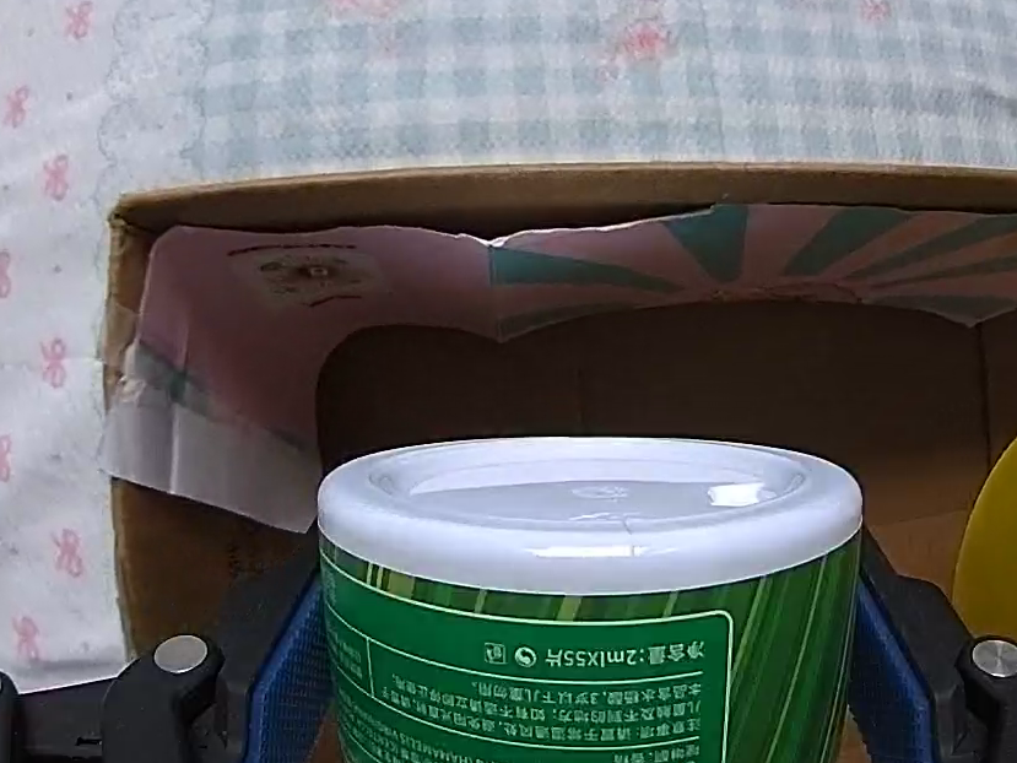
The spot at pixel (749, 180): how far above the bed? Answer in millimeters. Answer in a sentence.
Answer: Its height is 96 mm.
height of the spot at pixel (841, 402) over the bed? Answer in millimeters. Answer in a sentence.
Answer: Its height is 0 mm.
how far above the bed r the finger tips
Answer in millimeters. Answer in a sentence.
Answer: I'd estimate 80 mm.
